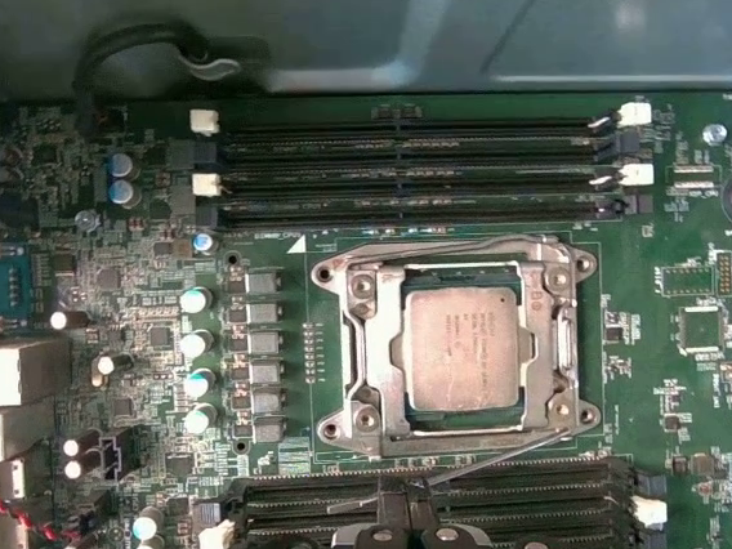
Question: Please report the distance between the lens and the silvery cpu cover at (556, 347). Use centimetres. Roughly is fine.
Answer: Somewhere near 18 centimetres.

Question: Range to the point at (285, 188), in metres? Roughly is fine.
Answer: 0.18 metres from the camera.

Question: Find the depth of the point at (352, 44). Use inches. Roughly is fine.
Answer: About 6 inches from the camera.

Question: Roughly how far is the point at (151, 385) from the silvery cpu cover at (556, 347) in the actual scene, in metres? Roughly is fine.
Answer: Roughly 0.14 metres in a straight line.

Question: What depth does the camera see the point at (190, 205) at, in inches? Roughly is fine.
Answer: It's 7 inches away.

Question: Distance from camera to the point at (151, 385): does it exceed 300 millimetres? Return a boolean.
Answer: false

